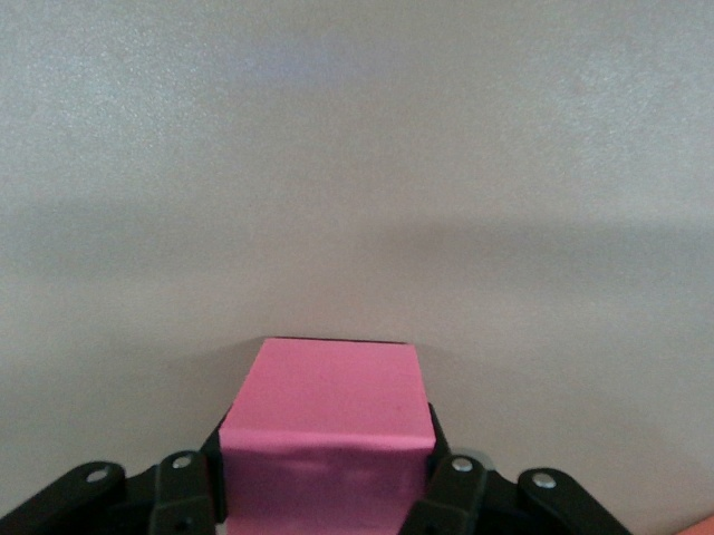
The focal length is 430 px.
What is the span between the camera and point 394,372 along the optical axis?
0.500ft

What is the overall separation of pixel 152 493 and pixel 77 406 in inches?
3.88

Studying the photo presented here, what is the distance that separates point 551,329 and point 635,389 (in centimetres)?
4.7

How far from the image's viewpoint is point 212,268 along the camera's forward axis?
16.5cm

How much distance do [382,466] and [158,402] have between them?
10.8cm

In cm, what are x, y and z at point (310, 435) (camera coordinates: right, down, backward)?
(-1.4, 4.4, -11.8)

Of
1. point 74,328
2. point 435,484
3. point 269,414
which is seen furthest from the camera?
point 74,328

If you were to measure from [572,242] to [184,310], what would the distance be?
0.15 meters

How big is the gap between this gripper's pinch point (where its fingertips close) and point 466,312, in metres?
0.07

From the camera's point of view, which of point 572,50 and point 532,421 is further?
point 532,421

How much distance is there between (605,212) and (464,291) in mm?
60

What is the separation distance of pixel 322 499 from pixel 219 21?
0.16 meters

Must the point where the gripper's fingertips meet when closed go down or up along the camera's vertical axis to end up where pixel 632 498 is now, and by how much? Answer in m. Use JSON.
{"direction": "down", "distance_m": 0.040}

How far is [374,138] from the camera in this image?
15.4 cm

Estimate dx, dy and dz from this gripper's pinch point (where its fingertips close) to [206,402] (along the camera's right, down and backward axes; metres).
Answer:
(-0.053, -0.008, -0.015)

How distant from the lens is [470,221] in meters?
0.16

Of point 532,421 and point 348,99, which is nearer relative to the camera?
point 348,99

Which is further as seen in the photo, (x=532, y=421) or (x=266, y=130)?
(x=532, y=421)

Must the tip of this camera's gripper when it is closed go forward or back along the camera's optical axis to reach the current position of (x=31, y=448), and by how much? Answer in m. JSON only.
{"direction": "forward", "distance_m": 0.019}

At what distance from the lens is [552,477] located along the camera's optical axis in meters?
0.10

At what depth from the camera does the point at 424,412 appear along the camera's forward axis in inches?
5.16

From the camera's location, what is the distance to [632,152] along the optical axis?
0.16 m

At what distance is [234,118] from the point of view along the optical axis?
0.15m

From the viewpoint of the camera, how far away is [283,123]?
0.502ft

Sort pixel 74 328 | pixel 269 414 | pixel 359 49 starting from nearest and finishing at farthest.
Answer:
pixel 269 414, pixel 359 49, pixel 74 328

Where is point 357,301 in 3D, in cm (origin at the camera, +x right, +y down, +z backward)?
(-0.1, 1.1, -16.9)

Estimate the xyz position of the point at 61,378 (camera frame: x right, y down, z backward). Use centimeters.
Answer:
(-12.3, 4.4, -17.6)
